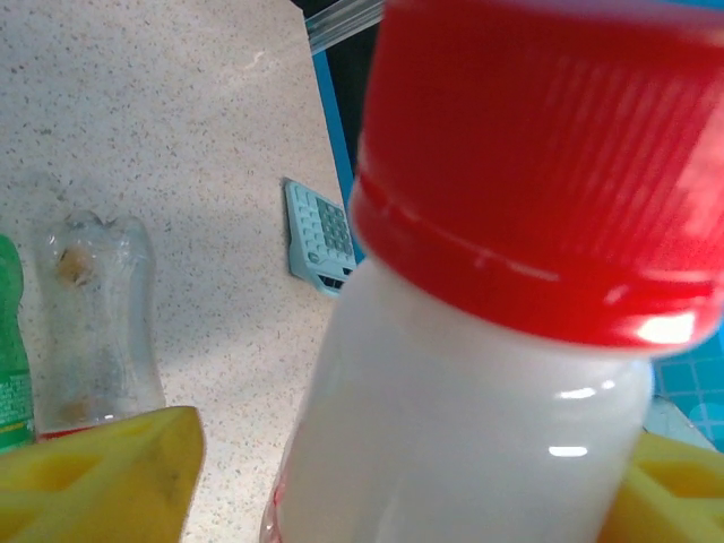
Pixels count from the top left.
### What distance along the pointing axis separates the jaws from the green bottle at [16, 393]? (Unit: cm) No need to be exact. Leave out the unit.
8

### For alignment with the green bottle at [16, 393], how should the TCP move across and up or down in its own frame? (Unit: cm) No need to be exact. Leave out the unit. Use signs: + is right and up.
-15, -6

